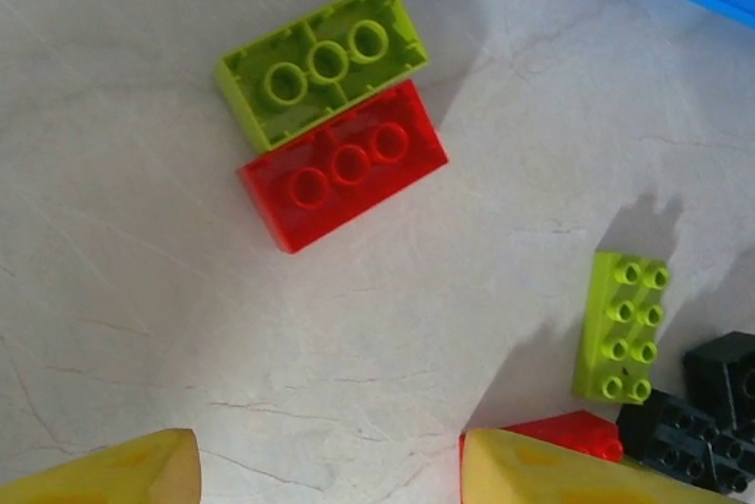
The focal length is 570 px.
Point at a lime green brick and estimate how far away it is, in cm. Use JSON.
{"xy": [329, 61], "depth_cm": 18.6}
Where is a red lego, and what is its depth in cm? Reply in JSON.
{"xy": [323, 178], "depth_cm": 18.3}
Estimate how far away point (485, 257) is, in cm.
22.8
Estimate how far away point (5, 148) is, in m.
0.17
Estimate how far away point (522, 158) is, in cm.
23.1
